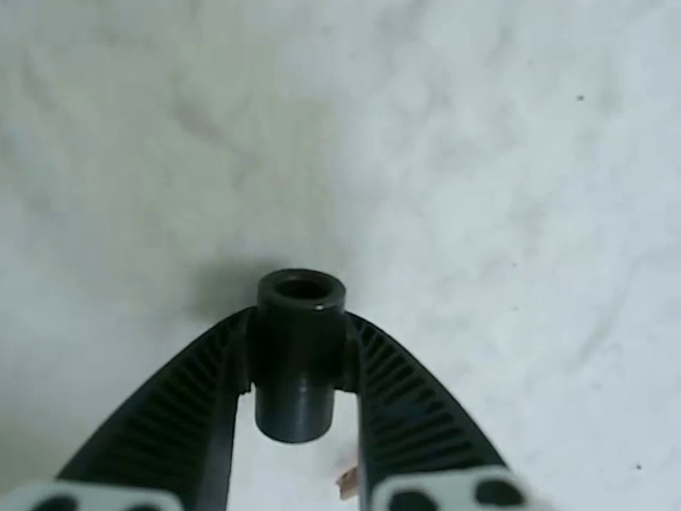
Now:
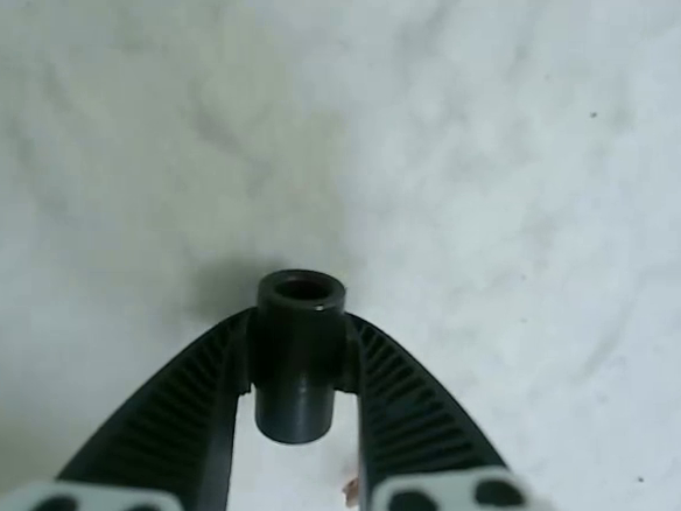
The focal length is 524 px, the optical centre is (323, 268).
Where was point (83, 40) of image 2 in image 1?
[64, 37]
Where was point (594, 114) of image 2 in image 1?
[580, 98]
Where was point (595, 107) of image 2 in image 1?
[581, 91]
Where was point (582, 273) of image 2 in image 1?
[573, 259]
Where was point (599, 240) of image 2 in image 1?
[590, 226]
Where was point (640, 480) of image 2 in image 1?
[638, 467]
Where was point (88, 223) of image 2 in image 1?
[74, 220]
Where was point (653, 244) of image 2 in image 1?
[644, 228]
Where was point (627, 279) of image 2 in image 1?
[619, 264]
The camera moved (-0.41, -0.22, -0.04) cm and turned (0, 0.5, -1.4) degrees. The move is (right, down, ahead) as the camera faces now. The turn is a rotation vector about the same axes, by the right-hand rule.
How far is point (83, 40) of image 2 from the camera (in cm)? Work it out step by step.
In image 1: (64, 37)
Lens distortion: small
Corrected for the turn = (64, 37) rotated by (0, -0.5, 1.4) degrees = (64, 30)
Disparity in x = 64 - 83 = -19 px
Pixels from centre = 64 - 323 = -259 px
Depth = (focal length × move right - pixels from centre × move ahead) / disparity = (524 × (-0.41) - (-259) × (-0.04)) / (-19) = (-214.84 - 10.36) / (-19) = -225.2 / (-19) = 11.9 cm
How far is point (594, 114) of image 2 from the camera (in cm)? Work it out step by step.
In image 1: (580, 98)
Lens distortion: small
Corrected for the turn = (580, 98) rotated by (0, -0.5, 1.4) degrees = (578, 105)
Disparity in x = 578 - 594 = -16 px
Pixels from centre = 578 - 323 = 255 px
Depth = (focal length × move right - pixels from centre × move ahead) / disparity = (524 × (-0.41) - 255 × (-0.04)) / (-16) = (-214.84 - (-10.2)) / (-16) = -204.64 / (-16) = 12.8 cm
